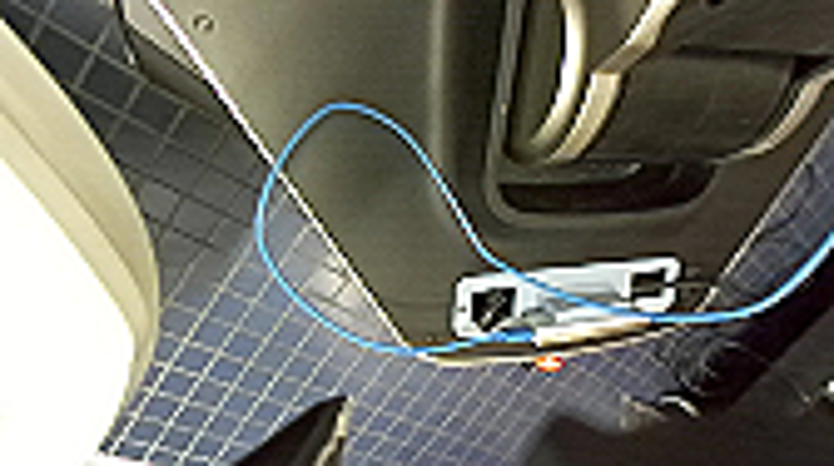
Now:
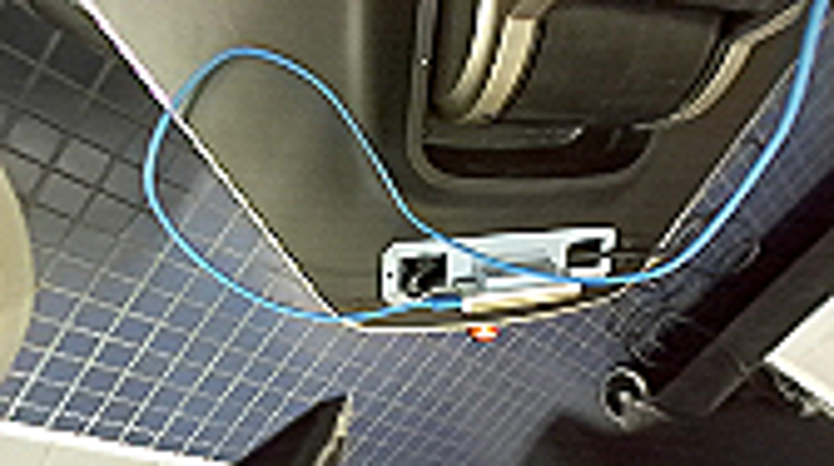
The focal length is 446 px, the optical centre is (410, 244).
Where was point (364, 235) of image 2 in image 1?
[437, 271]
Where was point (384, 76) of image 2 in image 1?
[463, 123]
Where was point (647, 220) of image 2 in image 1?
[710, 249]
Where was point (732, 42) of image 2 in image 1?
[806, 81]
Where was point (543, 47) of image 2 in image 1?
[627, 95]
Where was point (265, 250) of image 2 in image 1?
[321, 280]
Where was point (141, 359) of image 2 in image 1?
[201, 388]
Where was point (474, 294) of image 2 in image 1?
[545, 327]
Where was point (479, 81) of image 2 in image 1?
[563, 126]
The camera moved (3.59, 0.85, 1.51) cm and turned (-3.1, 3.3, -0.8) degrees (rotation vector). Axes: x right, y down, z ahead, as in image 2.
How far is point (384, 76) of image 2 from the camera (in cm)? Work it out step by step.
Same point in image 1: (463, 123)
Lens distortion: small
With the camera's turn undone = (463, 123) rotated by (3.1, -3.3, 0.8) degrees = (440, 98)
Shift in x = 440 - 384 = 56 px
Pixels from centre = 440 - 410 = 30 px
Depth = (focal length * move right - pixels from centre * move ahead) / shift = (446 * 3.59 - 30 * 1.51) / 56 = (1601.14 - 45.3) / 56 = 1555.84 / 56 = 27.8 cm
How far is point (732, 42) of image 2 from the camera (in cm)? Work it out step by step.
Same point in image 1: (806, 81)
Lens distortion: small
With the camera's turn undone = (806, 81) rotated by (3.1, -3.3, 0.8) degrees = (772, 67)
Shift in x = 772 - 732 = 40 px
Pixels from centre = 772 - 410 = 362 px
Depth = (focal length * move right - pixels from centre * move ahead) / shift = (446 * 3.59 - 362 * 1.51) / 40 = (1601.14 - 546.62) / 40 = 1054.52 / 40 = 26.4 cm
